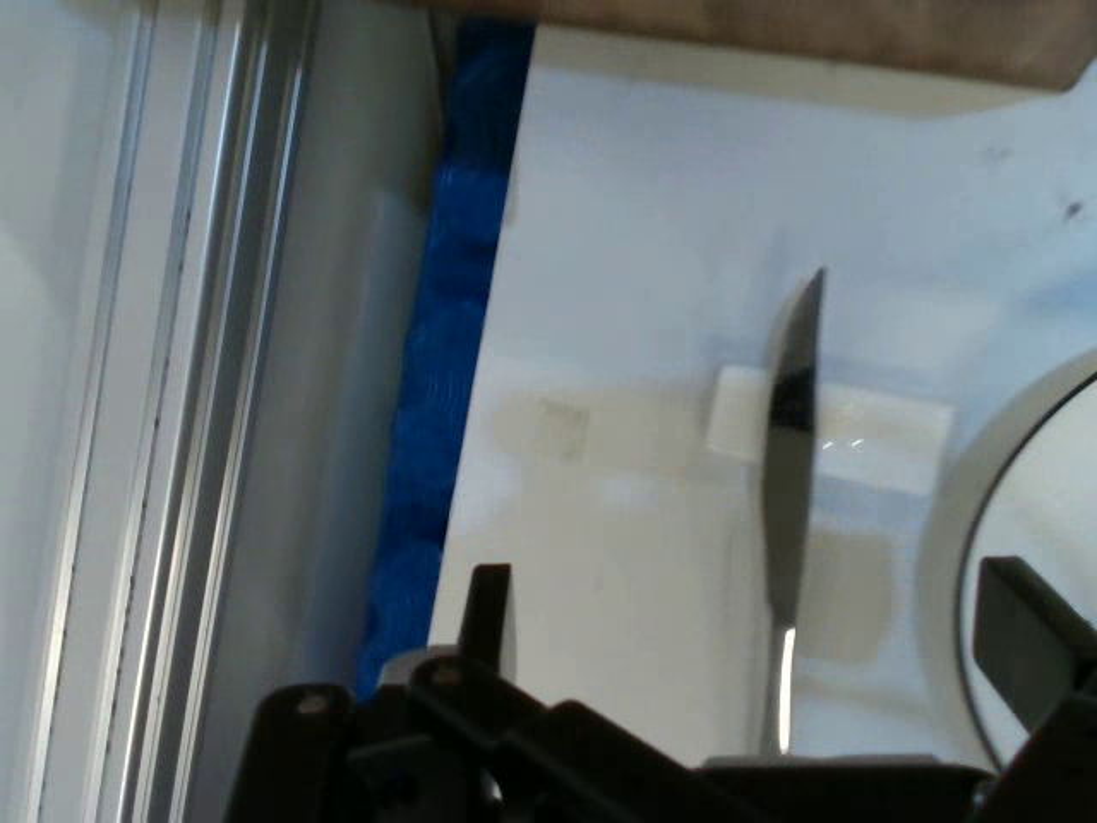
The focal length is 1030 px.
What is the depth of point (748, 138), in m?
0.358
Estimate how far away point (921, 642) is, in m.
0.347
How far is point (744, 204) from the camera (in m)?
0.360
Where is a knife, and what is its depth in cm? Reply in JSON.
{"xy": [791, 427], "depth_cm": 34.2}
